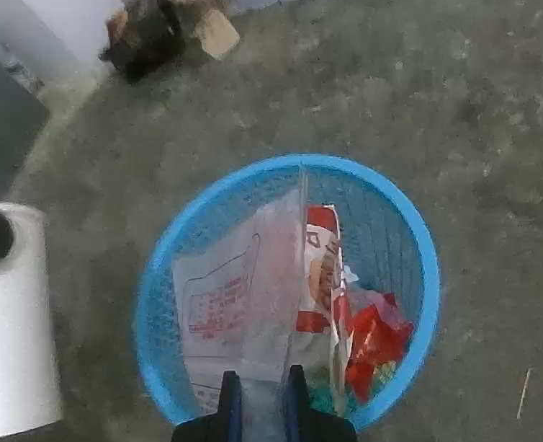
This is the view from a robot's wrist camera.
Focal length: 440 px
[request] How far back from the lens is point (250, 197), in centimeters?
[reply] 41.8 cm
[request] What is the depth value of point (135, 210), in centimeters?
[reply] 76.8 cm
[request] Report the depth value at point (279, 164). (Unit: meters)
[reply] 0.392 m
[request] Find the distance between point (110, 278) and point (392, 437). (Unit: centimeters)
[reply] 51.3 cm
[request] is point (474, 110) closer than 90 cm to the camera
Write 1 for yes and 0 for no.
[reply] 1
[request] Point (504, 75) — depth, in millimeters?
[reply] 614 mm
